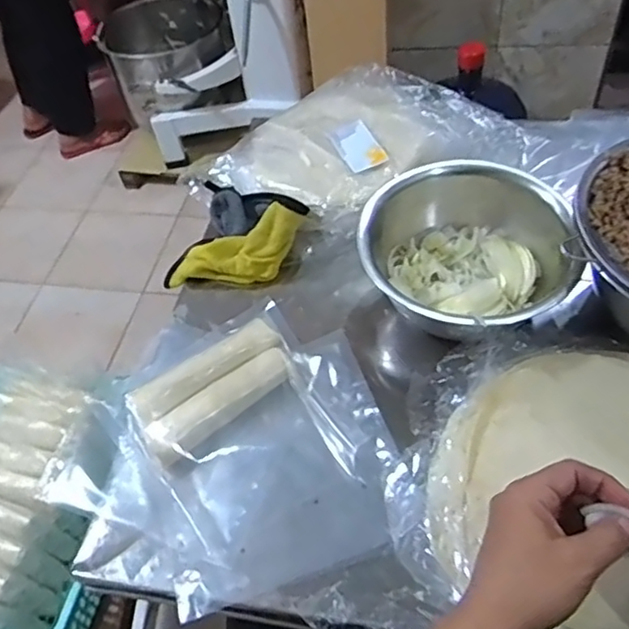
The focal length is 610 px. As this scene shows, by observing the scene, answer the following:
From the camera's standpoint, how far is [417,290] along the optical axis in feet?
1.912

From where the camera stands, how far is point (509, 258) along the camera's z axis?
58.1cm

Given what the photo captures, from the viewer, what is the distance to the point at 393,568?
449 mm

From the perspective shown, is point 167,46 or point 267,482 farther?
point 167,46

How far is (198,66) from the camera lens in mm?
1694

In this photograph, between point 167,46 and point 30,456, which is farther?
point 167,46

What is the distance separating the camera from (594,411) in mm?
486

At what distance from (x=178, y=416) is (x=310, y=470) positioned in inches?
4.72

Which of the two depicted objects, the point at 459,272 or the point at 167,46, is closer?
the point at 459,272

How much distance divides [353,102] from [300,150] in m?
0.109

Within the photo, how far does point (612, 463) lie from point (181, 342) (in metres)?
0.392

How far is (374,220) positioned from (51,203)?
1586mm

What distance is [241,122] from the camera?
1724 mm

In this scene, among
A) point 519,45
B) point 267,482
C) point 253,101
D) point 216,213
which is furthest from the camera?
point 253,101

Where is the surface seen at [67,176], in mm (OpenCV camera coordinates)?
(-770, -431, 1889)

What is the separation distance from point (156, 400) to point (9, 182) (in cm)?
167.0

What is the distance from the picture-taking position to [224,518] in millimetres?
480

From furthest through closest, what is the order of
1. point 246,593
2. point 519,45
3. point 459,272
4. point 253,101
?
point 253,101
point 519,45
point 459,272
point 246,593

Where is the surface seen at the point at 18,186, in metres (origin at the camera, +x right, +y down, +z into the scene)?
(-0.918, -0.398, 1.876)

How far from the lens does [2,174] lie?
1.918 metres

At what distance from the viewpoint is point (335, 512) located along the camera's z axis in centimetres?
48.1

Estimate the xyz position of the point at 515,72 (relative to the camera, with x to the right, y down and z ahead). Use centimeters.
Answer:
(47.3, -57.1, 142.8)

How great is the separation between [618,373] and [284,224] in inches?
13.25
